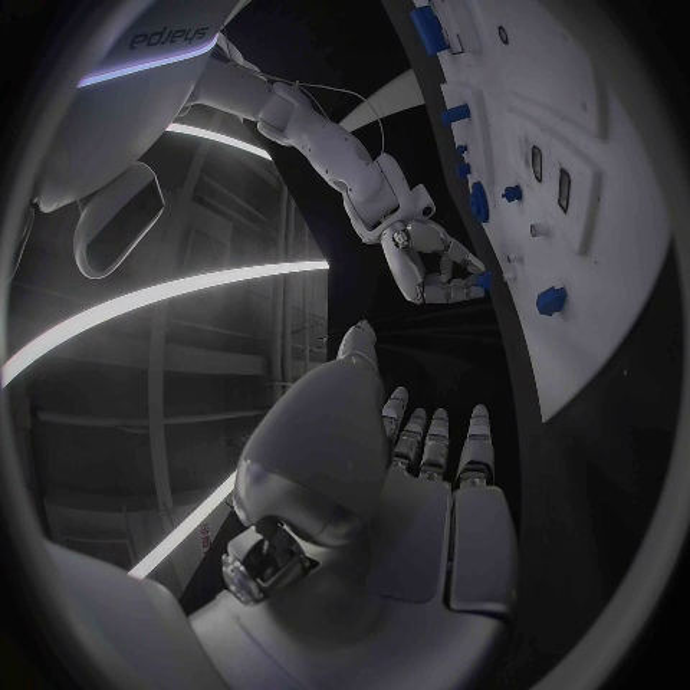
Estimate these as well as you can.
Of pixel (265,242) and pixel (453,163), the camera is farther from pixel (265,242).
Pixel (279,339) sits 214cm from the camera.
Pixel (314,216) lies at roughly 147cm from the camera.
